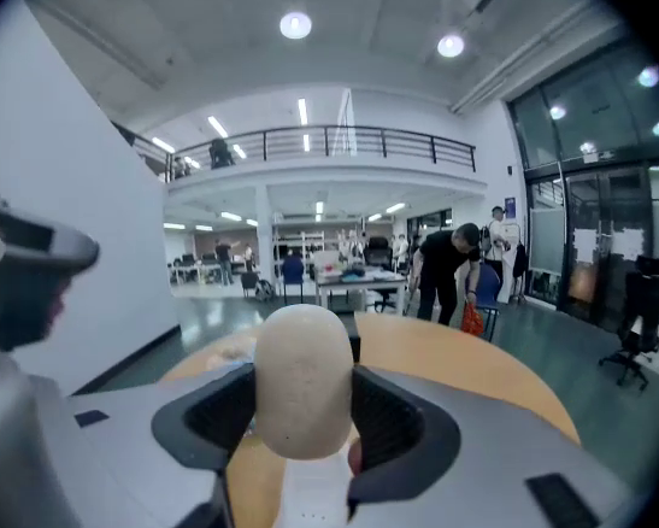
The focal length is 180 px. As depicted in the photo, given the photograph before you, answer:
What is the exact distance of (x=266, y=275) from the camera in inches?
134.93

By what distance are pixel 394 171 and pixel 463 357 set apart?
12.373ft

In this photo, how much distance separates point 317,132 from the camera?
3.766m

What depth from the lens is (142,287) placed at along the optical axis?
1.386 metres

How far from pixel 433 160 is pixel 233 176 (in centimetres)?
438.4

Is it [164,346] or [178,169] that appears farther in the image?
[178,169]

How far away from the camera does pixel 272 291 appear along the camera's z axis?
3282mm

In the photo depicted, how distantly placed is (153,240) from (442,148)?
229.80 inches

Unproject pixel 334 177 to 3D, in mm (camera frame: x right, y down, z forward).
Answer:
(112, -1651, 3341)

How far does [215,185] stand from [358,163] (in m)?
2.897

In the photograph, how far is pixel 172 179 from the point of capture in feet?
10.704

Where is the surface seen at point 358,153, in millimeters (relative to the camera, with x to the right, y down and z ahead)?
(664, -2406, 3686)

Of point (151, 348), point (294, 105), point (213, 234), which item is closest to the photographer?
point (151, 348)

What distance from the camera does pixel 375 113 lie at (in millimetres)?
3575

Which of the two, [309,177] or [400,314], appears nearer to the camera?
[400,314]

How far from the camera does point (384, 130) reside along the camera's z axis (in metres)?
3.509

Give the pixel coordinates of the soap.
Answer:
[302,376]

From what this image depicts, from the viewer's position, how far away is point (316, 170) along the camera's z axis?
3.287 meters
